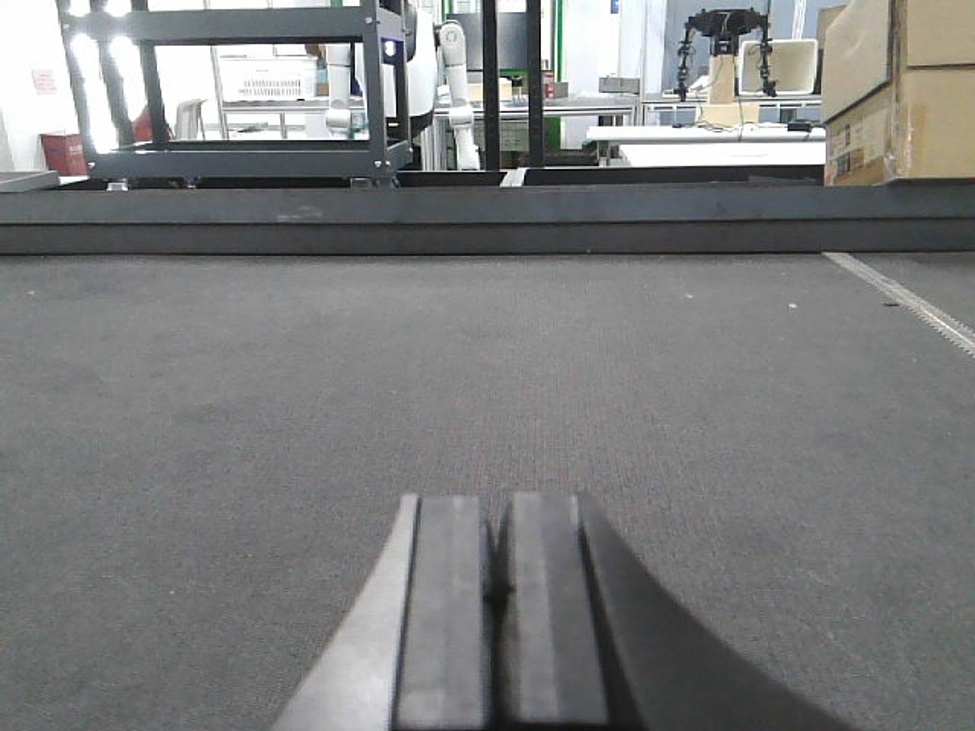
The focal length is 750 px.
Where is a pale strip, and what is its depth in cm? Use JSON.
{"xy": [914, 303], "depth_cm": 70.0}
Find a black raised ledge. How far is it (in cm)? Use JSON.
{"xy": [489, 235], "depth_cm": 89.9}
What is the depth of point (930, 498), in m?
0.40
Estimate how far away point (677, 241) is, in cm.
88.0
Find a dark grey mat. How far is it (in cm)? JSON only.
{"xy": [229, 398], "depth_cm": 54.0}
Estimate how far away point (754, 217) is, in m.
0.86
